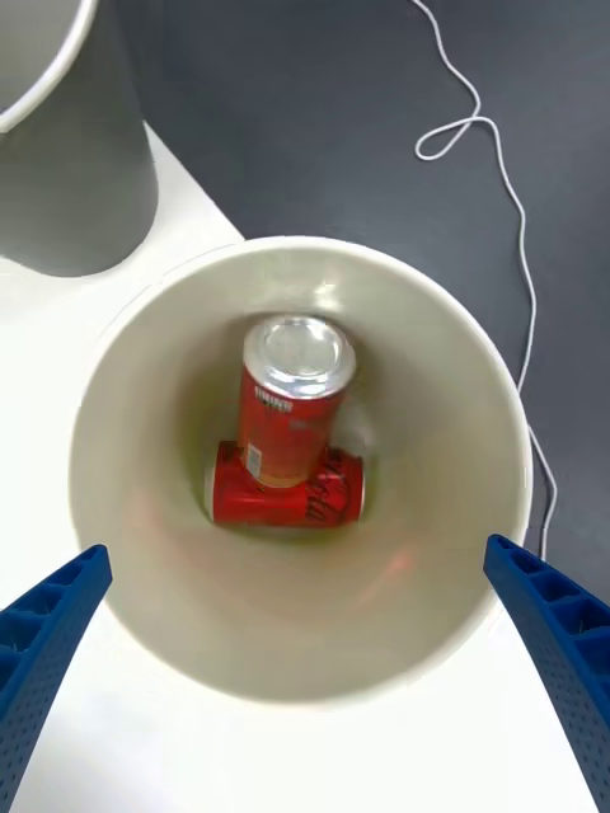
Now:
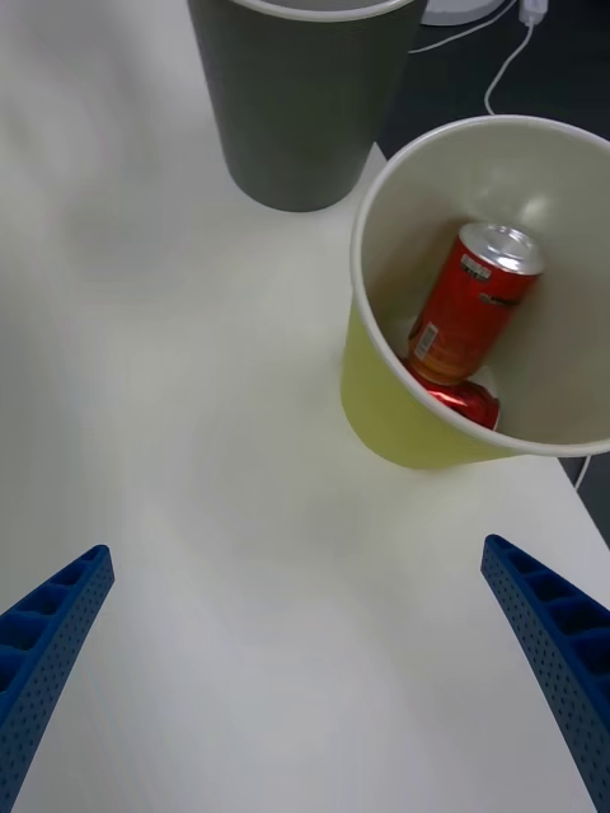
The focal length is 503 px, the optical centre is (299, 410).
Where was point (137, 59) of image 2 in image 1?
out of view
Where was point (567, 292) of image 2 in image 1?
[397, 379]
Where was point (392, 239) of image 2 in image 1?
[161, 393]
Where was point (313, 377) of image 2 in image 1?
hidden
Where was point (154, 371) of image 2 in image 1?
out of view
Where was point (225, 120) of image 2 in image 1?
out of view
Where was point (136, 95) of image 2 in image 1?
out of view
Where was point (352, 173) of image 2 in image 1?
[138, 220]
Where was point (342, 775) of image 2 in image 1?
out of view
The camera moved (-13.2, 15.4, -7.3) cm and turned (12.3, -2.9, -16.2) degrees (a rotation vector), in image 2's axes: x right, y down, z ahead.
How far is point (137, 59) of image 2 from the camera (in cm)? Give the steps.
In image 1: out of view, so can't triangulate
Depth ≈ 61.1 cm
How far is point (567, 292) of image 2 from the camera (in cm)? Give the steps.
In image 1: (397, 379)
Lens distortion: small
With the camera's turn undone = (397, 379) rotated by (-12.3, 2.9, 16.2) degrees = (415, 520)
Parallax in y = 520 - 292 = 228 px
Pixels from centre = 520 - 410 = 110 px
Depth = (focal length · move down - pixels from centre · move ahead) / parallax = (503 · 15.4 - 110 · (-7.3)) / 228 = (7746.2 - (-803)) / 228 = 8549.2 / 228 = 37.5 cm
